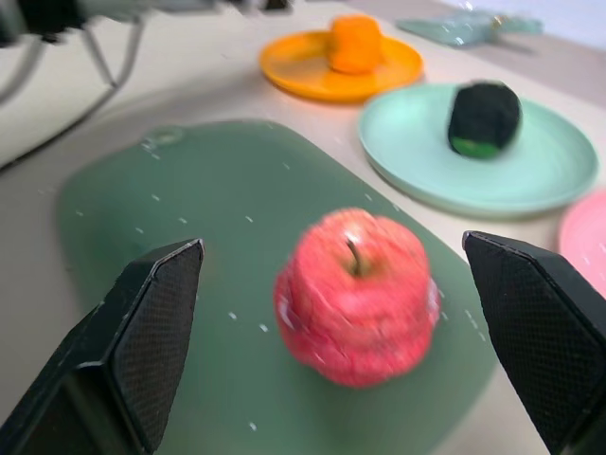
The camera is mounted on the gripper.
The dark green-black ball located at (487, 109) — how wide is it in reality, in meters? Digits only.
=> 0.056
